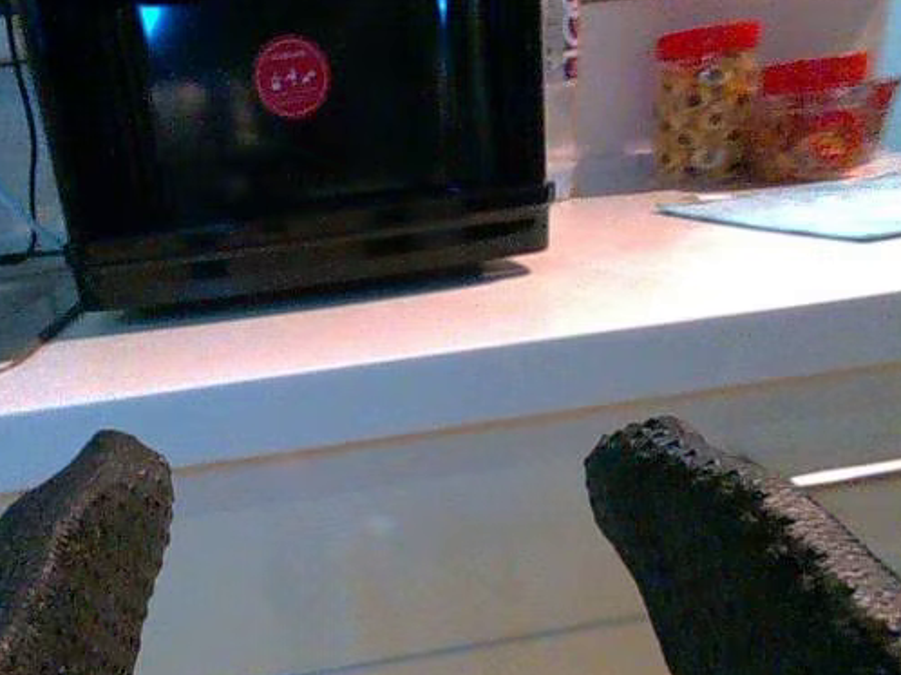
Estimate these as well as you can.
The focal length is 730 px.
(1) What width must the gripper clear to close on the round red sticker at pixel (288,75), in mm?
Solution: The round red sticker at pixel (288,75) is roughly 46 mm across.
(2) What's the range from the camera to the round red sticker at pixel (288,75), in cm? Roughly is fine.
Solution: The round red sticker at pixel (288,75) lies at roughly 43 cm from the camera.
